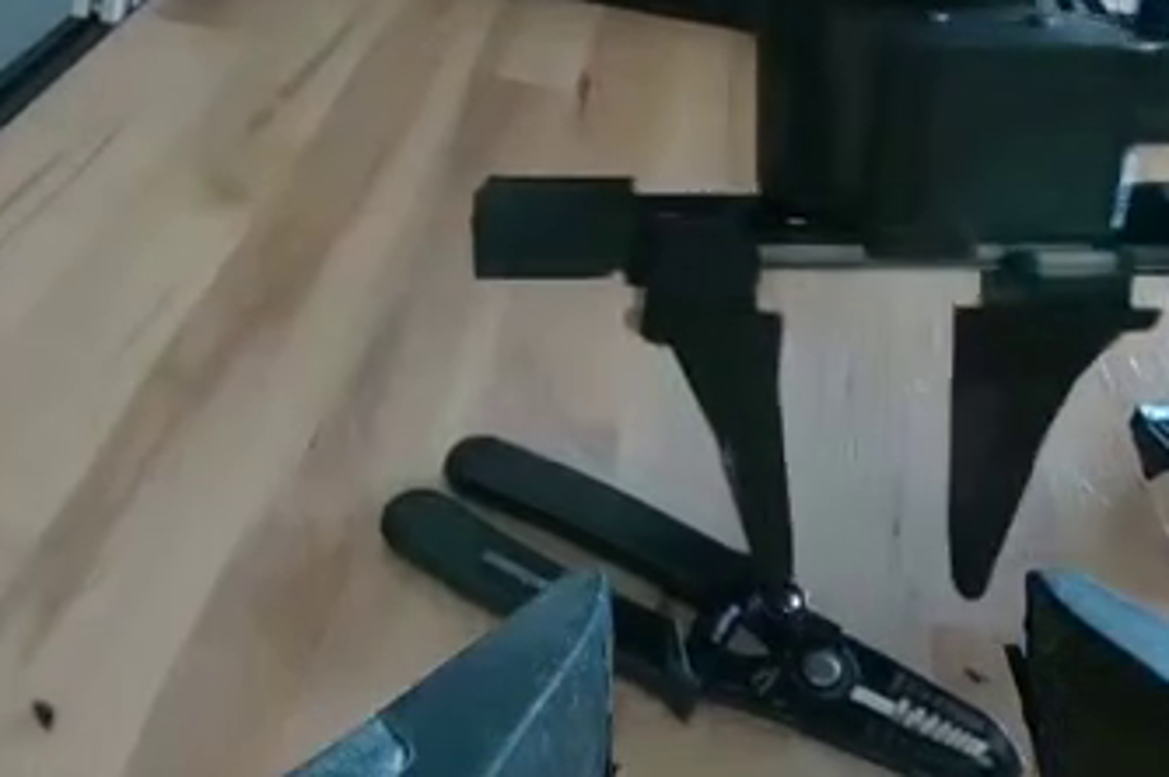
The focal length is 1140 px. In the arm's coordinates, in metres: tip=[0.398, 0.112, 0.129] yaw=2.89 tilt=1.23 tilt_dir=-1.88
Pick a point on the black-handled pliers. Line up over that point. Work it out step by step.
Black-handled pliers: at (701, 631)
Going straight down, the gripper lands: below the picture
Gap right in the picture ~ 0.004 m
Gap up in the picture ~ 0.102 m
Picture right, in the arm's axes = (cos(yaw), sin(yaw)) = (cos(2.89), sin(2.89)) = (-0.969, 0.249)
Picture up, in the arm's axes = (-sin(yaw), cos(yaw)) = (-0.249, -0.969)
Move = gap right * picture right + gap up * picture up = 0.004 * (-0.969, 0.249) + 0.102 * (-0.249, -0.969) = (-0.029, -0.098) m
New position = tip + move = (0.398, 0.112) + (-0.029, -0.098) = (0.369, 0.014) m
Length of the move = sqrt((-0.029)**2 + (-0.098)**2) = 0.102 m
Already lined up (within 0.02 m)? 0.102 >= 0.02, so no
